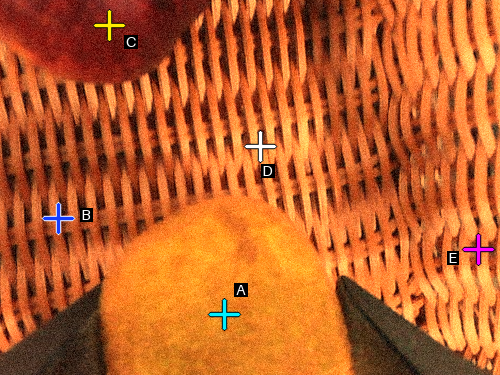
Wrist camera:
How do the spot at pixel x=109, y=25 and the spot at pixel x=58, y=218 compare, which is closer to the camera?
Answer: the spot at pixel x=109, y=25
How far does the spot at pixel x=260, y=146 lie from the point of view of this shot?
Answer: approx. 150mm
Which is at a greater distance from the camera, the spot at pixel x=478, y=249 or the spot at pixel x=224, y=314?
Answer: the spot at pixel x=478, y=249
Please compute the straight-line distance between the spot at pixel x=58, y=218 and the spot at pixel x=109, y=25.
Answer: approx. 70mm
